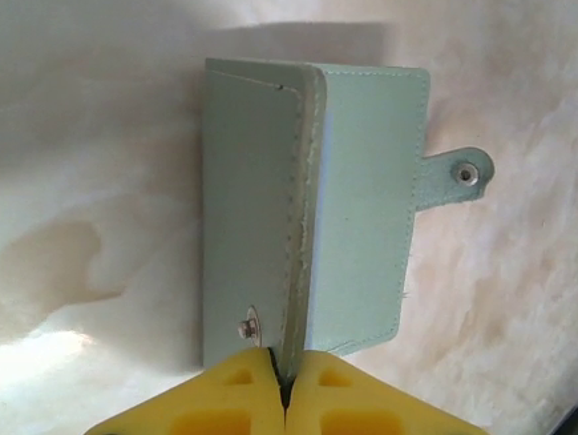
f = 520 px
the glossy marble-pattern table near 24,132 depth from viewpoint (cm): 12.0
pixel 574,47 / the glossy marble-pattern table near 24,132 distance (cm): 31.2
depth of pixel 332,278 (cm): 17.7
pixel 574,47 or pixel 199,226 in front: pixel 199,226
